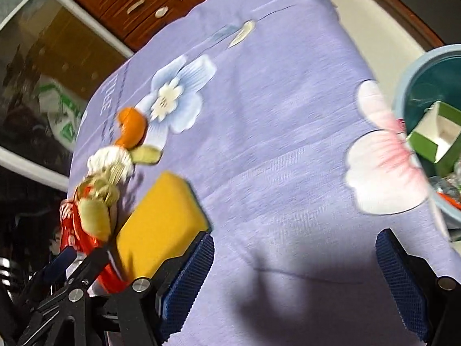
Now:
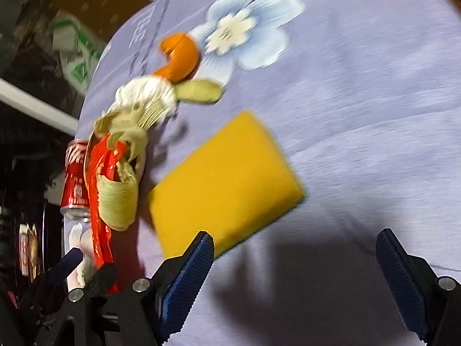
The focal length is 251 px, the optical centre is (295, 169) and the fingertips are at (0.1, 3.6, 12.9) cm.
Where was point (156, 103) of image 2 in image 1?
[118, 166]
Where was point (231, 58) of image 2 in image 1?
[166, 124]
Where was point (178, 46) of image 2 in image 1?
[127, 120]
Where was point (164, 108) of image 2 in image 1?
[124, 169]
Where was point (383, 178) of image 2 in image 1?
[263, 209]
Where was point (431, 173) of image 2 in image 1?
[303, 199]
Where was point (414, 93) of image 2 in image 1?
[291, 131]
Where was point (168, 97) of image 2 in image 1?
[126, 161]
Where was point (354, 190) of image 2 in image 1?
[242, 221]
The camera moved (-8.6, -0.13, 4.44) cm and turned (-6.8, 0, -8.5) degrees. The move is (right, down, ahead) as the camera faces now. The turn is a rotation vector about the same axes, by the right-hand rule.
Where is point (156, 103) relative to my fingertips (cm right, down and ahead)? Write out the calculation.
In image 1: (118, 166)
Lens distortion: too large to triangulate
Depth by eye ~ 20.9 cm
Right of the camera ~ -13.3 cm
Down from the camera ~ -6.3 cm
From the fingertips = (right, down, depth) - fingertips = (-13.3, -6.3, 20.9) - (0.1, 3.6, 12.9) = (-13.4, -9.9, 8.0) cm
Would closing now pinch that exact spot? no
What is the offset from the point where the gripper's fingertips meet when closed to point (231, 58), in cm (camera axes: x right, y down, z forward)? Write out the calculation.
In image 1: (166, 124)
Lens distortion: too large to triangulate
Depth by eye ~ 23.1 cm
Right of the camera ~ -6.5 cm
Down from the camera ~ -11.2 cm
From the fingertips = (right, down, depth) - fingertips = (-6.5, -11.2, 23.1) - (0.1, 3.6, 12.9) = (-6.6, -14.8, 10.2) cm
Would closing now pinch that exact spot? no
